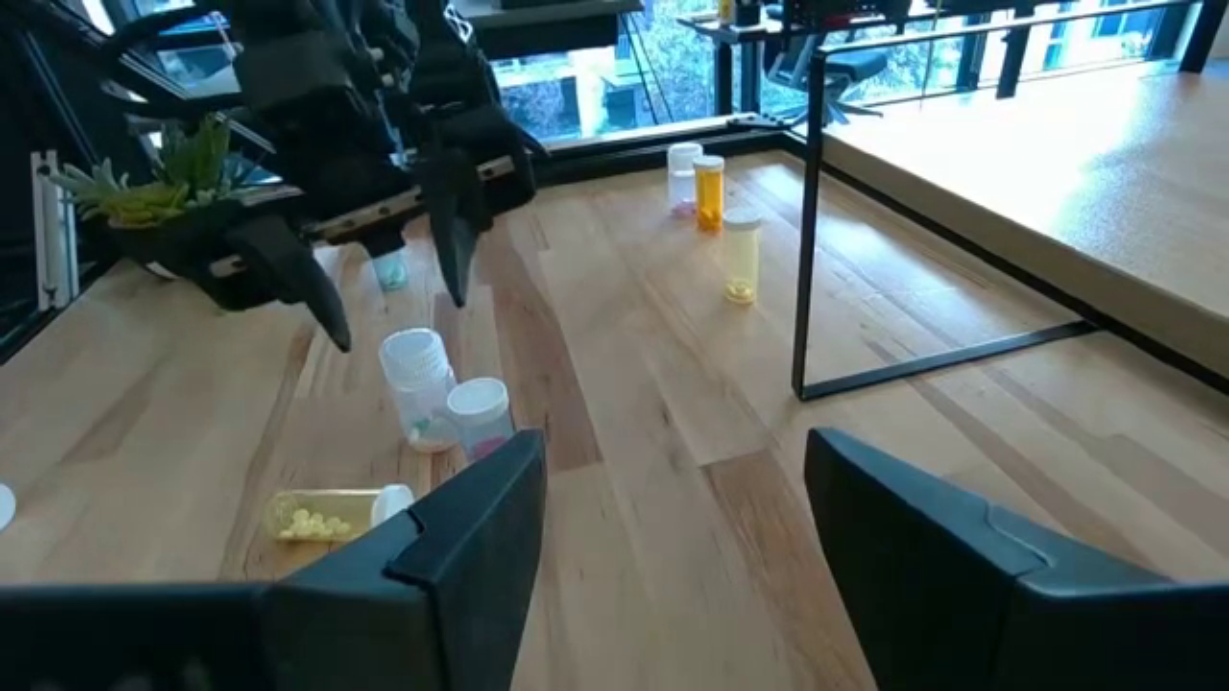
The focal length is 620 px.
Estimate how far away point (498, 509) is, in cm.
7.5
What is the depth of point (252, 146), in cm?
61.2
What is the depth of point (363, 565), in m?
0.060
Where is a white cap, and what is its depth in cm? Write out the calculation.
Position in the image: (481, 394)
Endpoints: (448, 402), (507, 402)
Apparent size = 507 - 448 = 59 px
Actual size ≈ 2.7 cm
Distance from the camera = focal length · actual size / apparent size = 620 · 2.7 / 59 = 28.4 cm
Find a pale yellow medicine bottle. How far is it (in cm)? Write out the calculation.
Position in the image: (740, 240)
Endpoints: (739, 302), (741, 208)
Apparent size = √((741 - 739)² + (302 - 208)²) = 94 px
Actual size ≈ 6.6 cm
Distance from the camera = focal length · actual size / apparent size = 620 · 6.6 / 94 = 43.5 cm
